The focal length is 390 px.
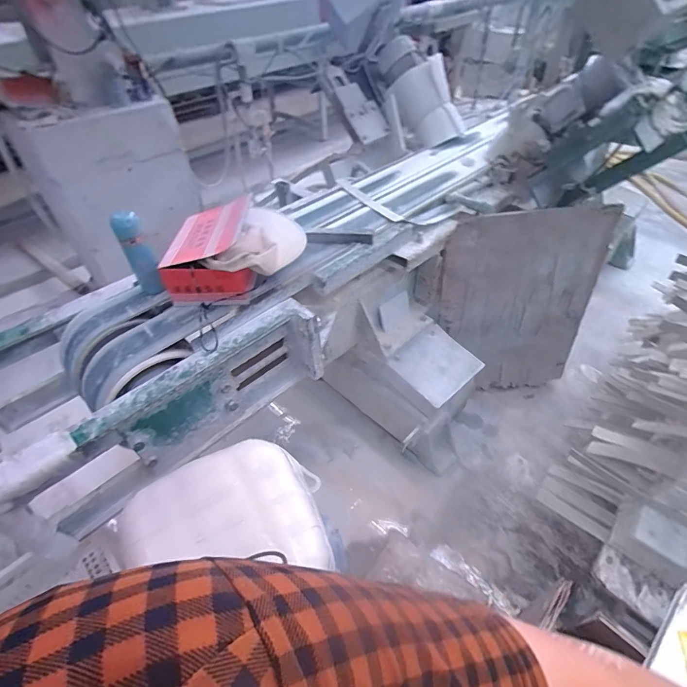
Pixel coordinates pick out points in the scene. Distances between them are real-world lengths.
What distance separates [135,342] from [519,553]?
4.135ft

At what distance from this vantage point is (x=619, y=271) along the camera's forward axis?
2270 millimetres

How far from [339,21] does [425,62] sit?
389 millimetres

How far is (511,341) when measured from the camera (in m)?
1.525

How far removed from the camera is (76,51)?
148.2 cm

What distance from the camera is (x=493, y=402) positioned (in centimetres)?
162.7

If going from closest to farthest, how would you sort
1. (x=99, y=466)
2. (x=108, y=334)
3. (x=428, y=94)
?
(x=99, y=466) < (x=108, y=334) < (x=428, y=94)

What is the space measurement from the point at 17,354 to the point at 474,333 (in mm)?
1426

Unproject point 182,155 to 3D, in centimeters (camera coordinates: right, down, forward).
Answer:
(-78.8, -91.9, 191.9)

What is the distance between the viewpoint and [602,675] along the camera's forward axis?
0.248 m

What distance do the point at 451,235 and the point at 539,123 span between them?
1.764 feet

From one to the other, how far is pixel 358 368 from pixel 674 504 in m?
0.934

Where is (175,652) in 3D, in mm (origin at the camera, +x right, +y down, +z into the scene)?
(-50, 91, 116)

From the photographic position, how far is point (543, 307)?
143.6 centimetres

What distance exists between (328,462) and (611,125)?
1.361m

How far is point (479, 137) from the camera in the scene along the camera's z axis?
1694mm

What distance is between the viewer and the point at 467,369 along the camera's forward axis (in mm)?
1311

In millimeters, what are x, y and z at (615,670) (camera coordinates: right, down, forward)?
(174, 209, 251)

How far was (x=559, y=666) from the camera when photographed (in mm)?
243

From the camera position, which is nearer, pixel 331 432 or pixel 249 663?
pixel 249 663

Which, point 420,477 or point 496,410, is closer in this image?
point 420,477

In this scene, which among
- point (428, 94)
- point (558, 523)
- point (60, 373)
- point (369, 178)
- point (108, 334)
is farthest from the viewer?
point (428, 94)

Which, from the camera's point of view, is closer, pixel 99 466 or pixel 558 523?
pixel 99 466
